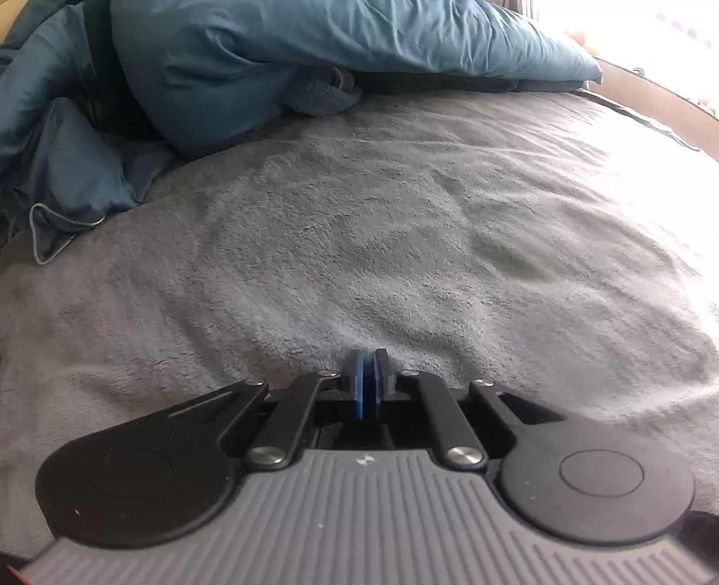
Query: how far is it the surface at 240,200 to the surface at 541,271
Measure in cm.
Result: 26.0 centimeters.
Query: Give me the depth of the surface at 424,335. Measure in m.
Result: 0.182 meters.
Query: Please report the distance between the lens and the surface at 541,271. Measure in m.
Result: 0.216 meters.
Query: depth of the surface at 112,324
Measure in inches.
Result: 7.3 inches.
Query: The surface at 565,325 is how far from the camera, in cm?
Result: 18.1 centimeters.
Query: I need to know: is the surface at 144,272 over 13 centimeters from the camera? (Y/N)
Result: Y.
